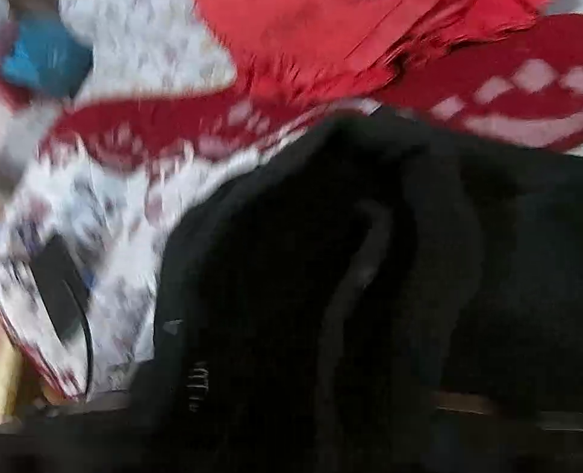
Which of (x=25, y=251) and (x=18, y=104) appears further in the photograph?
(x=18, y=104)

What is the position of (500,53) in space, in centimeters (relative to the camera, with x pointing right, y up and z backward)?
(13.3, 11.3, -18.6)

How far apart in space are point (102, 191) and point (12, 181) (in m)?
1.177

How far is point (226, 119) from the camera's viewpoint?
1.165 feet

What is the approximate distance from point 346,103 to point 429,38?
7.8 cm

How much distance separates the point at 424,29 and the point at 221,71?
0.329m

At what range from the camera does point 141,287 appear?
1.017 ft

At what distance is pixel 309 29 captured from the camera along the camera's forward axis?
0.263 meters

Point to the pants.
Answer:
(537, 264)

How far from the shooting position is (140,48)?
0.600m

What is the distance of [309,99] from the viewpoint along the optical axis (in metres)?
0.282

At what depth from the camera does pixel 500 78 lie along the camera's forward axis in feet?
0.583

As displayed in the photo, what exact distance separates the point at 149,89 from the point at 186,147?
0.700 ft

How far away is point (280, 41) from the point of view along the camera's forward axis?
289mm

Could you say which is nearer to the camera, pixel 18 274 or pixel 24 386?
pixel 18 274

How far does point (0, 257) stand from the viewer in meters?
0.511

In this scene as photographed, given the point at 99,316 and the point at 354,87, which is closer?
the point at 354,87

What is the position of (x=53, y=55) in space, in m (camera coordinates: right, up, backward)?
(-0.665, 0.517, -0.802)
